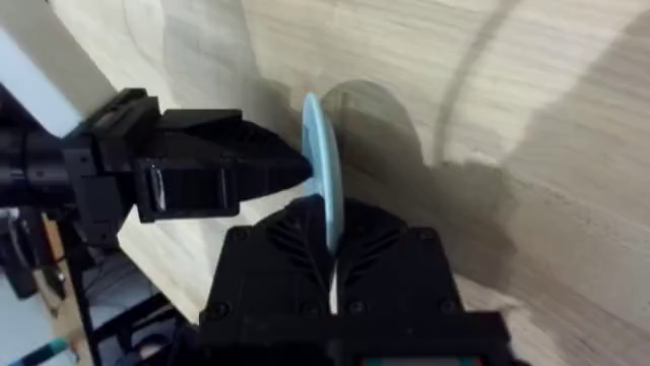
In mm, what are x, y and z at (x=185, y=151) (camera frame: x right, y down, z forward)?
(-77, -14, 198)

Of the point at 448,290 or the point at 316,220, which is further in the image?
the point at 316,220

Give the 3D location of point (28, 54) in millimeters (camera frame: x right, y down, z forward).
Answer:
(-138, -57, 171)

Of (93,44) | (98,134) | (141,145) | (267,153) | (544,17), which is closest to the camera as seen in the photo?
(544,17)

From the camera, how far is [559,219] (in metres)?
0.172

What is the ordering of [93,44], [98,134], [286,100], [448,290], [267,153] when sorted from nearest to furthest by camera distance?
1. [448,290]
2. [98,134]
3. [267,153]
4. [286,100]
5. [93,44]

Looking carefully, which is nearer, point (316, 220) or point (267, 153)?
point (316, 220)

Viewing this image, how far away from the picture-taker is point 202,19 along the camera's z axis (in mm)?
286

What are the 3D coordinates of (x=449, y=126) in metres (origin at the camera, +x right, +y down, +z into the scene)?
(0.061, -0.026, 0.190)

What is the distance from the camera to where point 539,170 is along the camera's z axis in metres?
0.170

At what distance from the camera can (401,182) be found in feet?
0.721

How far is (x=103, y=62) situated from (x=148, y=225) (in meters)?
0.211

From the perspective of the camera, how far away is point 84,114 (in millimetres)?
192

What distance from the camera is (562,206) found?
0.555 feet

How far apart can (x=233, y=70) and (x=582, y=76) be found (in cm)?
22.4

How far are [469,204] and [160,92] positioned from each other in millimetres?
307

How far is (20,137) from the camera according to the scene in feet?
0.635

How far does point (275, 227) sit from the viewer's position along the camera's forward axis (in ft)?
0.522

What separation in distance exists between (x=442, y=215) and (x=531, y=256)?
0.048 meters

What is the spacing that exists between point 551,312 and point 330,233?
4.93 inches

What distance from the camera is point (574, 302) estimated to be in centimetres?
17.9

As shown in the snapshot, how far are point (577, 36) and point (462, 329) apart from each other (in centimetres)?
12.2

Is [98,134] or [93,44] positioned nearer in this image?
[98,134]
